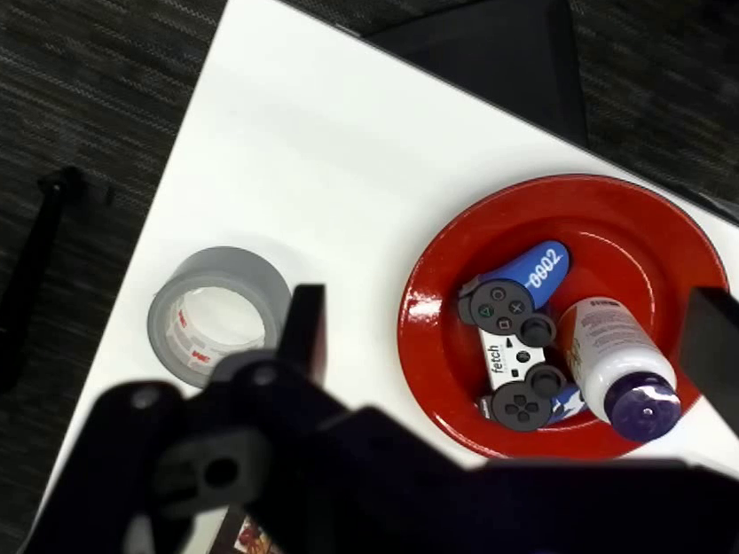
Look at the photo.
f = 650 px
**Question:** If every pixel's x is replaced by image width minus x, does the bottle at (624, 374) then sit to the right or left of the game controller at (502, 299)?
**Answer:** left

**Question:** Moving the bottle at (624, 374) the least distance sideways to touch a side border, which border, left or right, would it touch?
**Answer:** right

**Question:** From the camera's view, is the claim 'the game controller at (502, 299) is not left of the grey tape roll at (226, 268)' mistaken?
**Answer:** no

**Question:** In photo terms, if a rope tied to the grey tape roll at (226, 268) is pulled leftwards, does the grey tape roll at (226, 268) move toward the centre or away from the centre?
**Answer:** away from the centre

